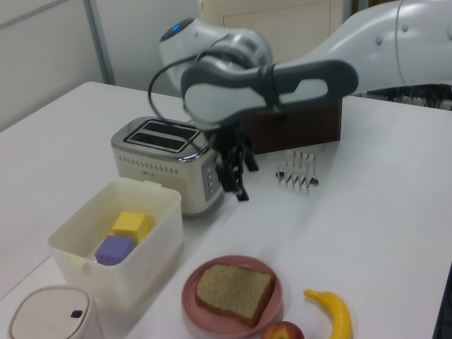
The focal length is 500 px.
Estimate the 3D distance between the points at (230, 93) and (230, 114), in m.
0.037
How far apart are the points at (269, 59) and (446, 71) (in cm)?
27.5
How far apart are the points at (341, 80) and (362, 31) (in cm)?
6.6
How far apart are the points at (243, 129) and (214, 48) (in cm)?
20.1
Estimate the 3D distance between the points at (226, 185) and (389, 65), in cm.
38.8
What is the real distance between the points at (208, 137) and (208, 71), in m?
0.216
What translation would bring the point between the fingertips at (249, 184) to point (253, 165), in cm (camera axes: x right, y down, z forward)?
0.9, -3.7, 2.3
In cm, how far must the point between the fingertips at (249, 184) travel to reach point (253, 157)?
5.5
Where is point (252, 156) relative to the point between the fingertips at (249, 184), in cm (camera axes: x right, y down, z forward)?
0.5, -5.6, 1.3
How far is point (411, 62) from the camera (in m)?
0.603
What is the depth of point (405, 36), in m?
0.596
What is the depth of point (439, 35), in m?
0.578
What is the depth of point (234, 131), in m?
0.877
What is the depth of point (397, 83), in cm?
64.4
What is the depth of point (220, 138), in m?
0.877
